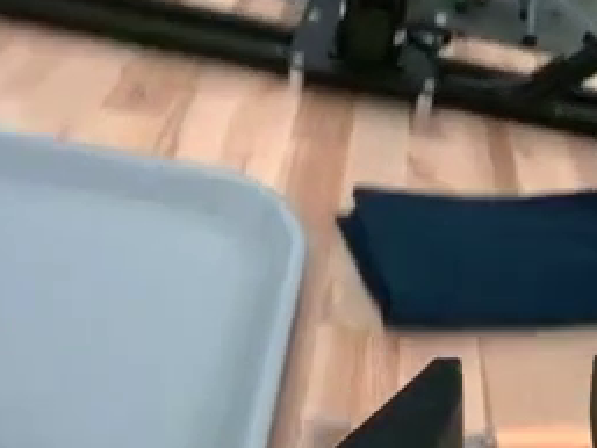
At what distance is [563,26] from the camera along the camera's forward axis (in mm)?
3276

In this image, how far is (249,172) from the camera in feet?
1.706

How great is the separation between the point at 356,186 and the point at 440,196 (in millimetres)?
58

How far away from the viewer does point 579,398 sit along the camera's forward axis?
0.376m

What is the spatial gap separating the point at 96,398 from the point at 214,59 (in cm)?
37.4

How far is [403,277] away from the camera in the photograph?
43.4 cm

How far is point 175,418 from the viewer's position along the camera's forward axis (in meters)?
0.341

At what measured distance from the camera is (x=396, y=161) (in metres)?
0.558

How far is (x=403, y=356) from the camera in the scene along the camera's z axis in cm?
38.9

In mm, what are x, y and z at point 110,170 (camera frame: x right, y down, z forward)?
(-105, -30, 474)

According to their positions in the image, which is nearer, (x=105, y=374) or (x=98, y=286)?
(x=105, y=374)

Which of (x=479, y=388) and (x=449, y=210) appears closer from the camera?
(x=479, y=388)

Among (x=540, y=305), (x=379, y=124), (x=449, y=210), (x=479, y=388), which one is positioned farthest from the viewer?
(x=379, y=124)

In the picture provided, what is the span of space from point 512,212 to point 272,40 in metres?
0.283

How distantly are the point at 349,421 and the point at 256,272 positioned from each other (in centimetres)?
11.0

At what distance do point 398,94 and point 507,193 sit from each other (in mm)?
147

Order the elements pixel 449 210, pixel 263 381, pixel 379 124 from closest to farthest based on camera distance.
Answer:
pixel 263 381, pixel 449 210, pixel 379 124

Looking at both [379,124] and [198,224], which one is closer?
[198,224]

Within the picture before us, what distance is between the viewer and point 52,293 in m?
0.400

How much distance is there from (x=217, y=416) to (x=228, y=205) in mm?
157

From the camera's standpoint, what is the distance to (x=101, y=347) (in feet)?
1.227

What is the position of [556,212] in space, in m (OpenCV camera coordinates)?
(0.182, -0.009, 0.514)

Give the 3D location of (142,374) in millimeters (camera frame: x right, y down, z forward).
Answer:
(-68, 69, 361)
